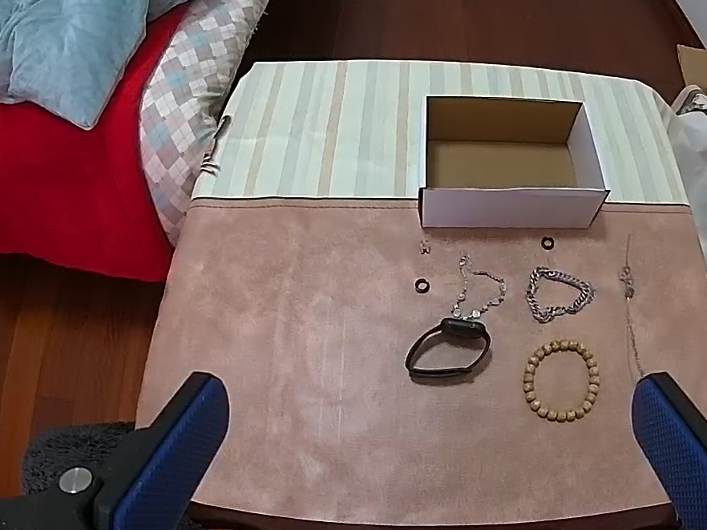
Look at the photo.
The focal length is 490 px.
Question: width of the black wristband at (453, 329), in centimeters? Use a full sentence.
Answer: In reality, the black wristband at (453, 329) is 7.3 centimeters wide.

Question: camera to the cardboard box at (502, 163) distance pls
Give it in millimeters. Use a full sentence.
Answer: The cardboard box at (502, 163) appears at a camera distance of 546 millimeters.

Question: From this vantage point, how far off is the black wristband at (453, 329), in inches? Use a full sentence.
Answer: From where the picture was taken, the black wristband at (453, 329) is about 16.7 inches away.

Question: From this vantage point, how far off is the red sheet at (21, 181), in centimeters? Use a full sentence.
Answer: The camera is separated from the red sheet at (21, 181) by 55.7 centimeters.

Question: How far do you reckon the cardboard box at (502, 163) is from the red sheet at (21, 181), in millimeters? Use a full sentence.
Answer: distance from the cardboard box at (502, 163) to the red sheet at (21, 181) is roughly 703 millimeters

